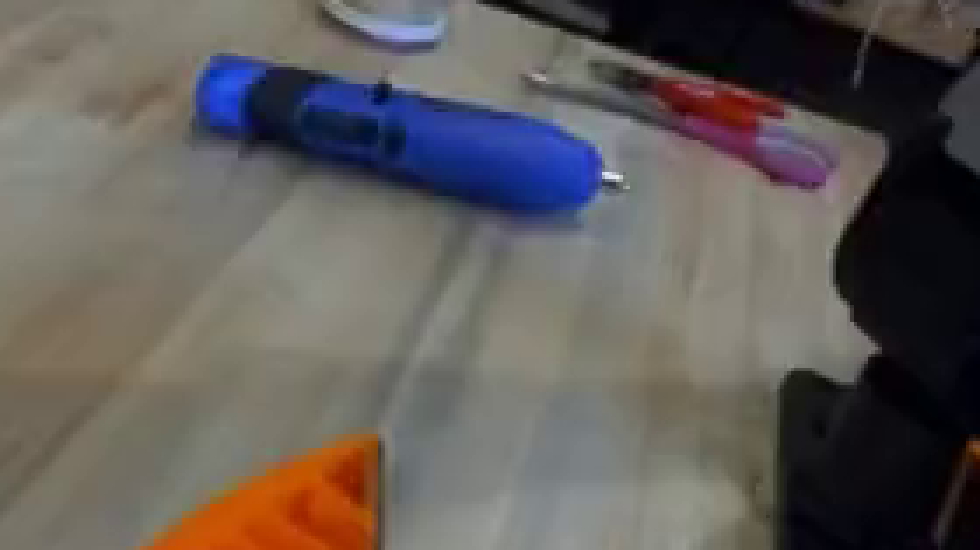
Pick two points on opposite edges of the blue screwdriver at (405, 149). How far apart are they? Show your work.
Actual span ≈ 4.3 cm
Endpoints: (399, 180), (418, 95)
Span in the image = √((418 − 399)² + (180 − 95)²) = 87 px
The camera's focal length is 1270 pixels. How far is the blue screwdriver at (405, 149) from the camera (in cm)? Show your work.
Depth = focal length × actual span / span in the image = 1270 × 4.3 / 87 = 62.8 cm
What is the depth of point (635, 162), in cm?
75.3
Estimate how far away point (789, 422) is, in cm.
53.7
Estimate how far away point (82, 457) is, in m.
0.426
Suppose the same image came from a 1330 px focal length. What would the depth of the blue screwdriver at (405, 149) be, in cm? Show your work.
Depth = focal length × actual span / span in the image = 1330 × 4.3 / 87 = 65.7 cm
